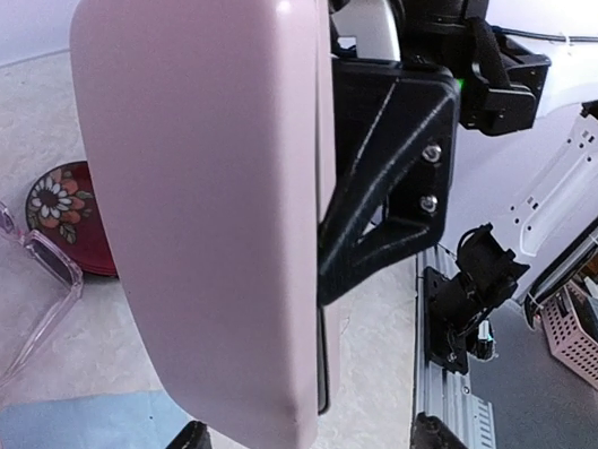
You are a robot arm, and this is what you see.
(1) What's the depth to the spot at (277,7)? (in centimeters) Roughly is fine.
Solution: About 6cm.
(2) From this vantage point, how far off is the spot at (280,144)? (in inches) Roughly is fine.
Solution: About 3in.
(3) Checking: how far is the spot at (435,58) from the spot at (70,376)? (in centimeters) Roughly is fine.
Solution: About 32cm.
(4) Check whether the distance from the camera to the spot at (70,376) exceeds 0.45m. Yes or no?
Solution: No.
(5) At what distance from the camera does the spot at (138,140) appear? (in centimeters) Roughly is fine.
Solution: About 9cm.
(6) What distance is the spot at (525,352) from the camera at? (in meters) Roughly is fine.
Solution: About 0.58m.
